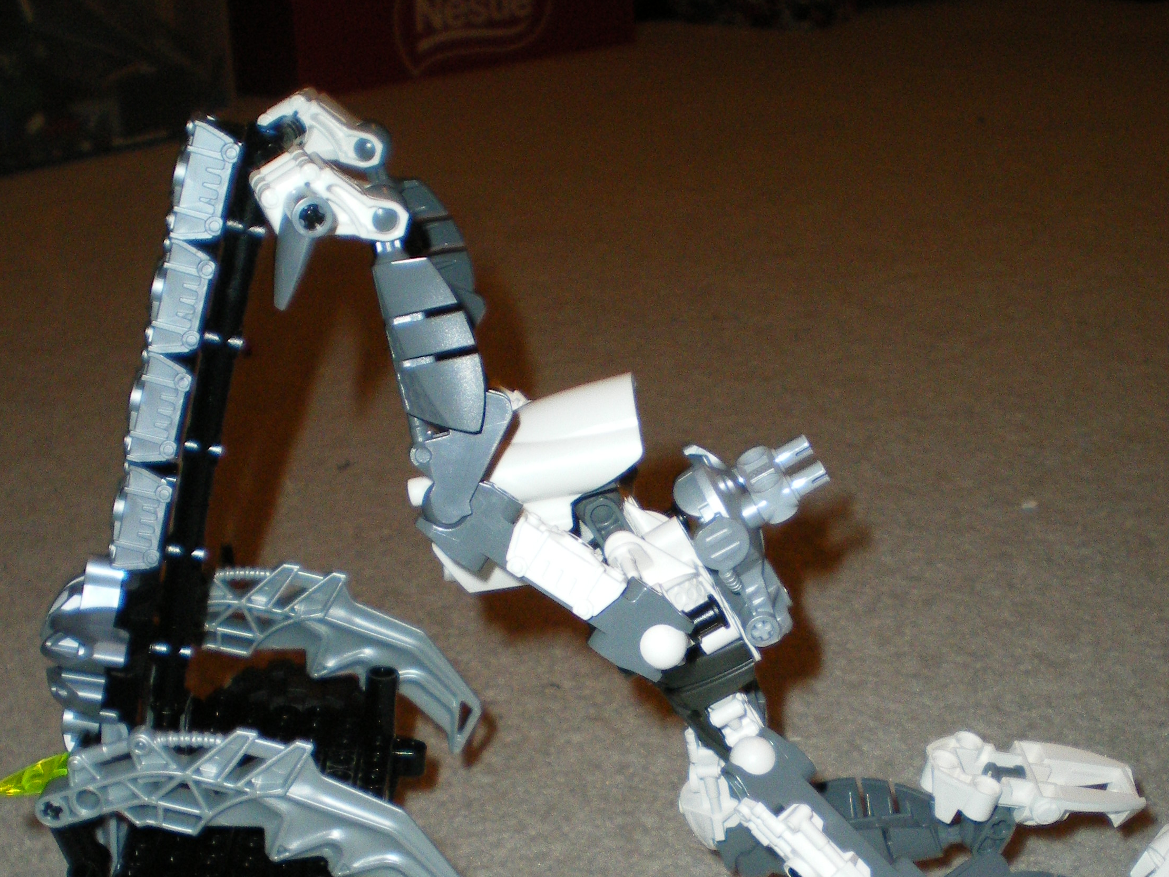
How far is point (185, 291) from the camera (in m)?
0.355
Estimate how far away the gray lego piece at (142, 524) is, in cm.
38.1
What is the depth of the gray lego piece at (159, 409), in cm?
37.1
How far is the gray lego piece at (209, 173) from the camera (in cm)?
35.0
